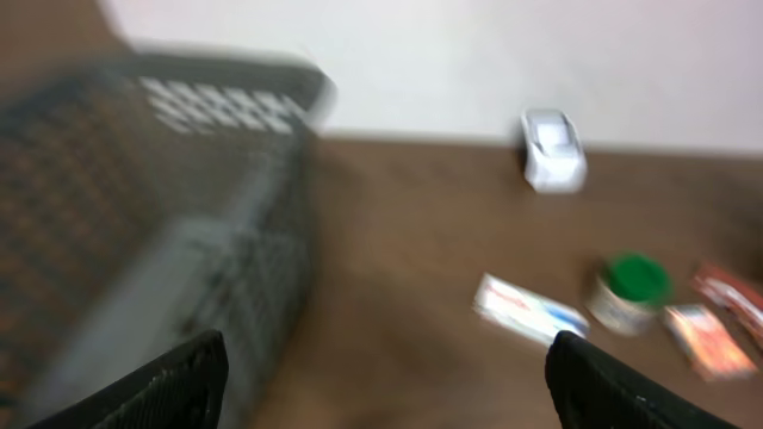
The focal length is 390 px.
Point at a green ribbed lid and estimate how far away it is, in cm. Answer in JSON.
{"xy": [639, 280], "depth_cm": 45.1}
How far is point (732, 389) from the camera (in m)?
0.44
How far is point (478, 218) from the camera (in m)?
0.64
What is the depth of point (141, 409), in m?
0.07
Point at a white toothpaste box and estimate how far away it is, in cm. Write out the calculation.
Location: (507, 304)
Endpoints: (477, 293), (585, 337)
Size in pixels = sqrt((585 - 477)**2 + (337 - 293)**2) = 117 px
Actual size ~ 14.0 cm
Depth = focal length * actual size / size in pixels = 390 * 14.0 / 117 = 46.7 cm
